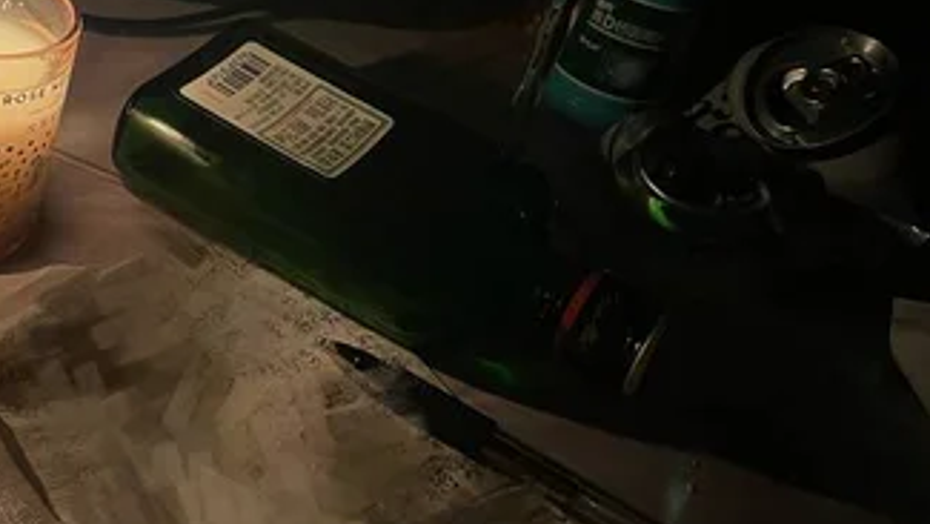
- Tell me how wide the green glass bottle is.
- That'd be about 6.2 cm.
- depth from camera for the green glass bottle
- The camera is 70.1 cm from the green glass bottle.
